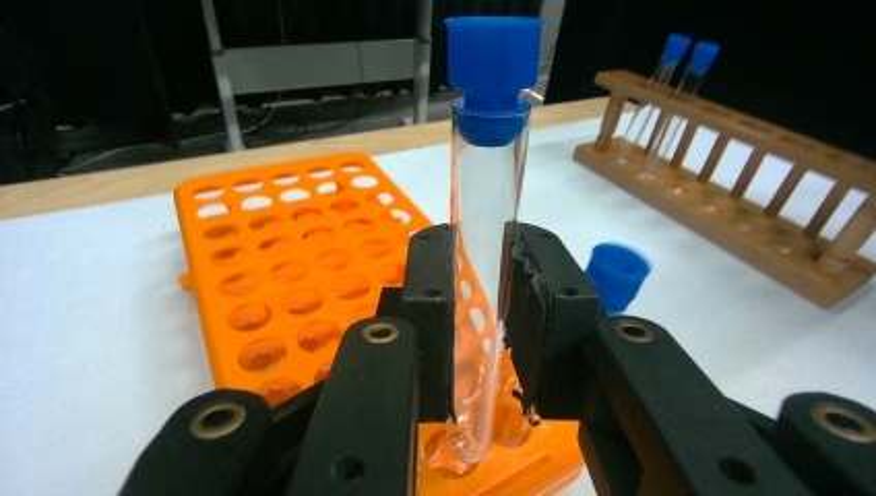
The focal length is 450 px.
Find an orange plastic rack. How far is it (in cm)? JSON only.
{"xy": [300, 226], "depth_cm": 24.4}
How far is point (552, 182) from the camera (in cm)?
41.0
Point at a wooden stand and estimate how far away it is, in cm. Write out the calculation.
Pixel: (817, 263)
Edge pixels: (711, 241), (755, 120)
Size in pixels = √((755 − 711)² + (241 − 120)²) = 129 px
True size ≈ 9.2 cm
Depth = focal length × true size / size in pixels = 450 × 9.2 / 129 = 32.1 cm
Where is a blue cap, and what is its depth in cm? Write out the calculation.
Pixel: (494, 44)
Edge pixels: (451, 81), (536, 81)
Size in pixels = 536 − 451 = 85 px
True size ≈ 1.2 cm
Depth = focal length × true size / size in pixels = 450 × 1.2 / 85 = 6.4 cm
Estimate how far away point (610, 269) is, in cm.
12.4
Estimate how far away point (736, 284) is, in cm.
31.2
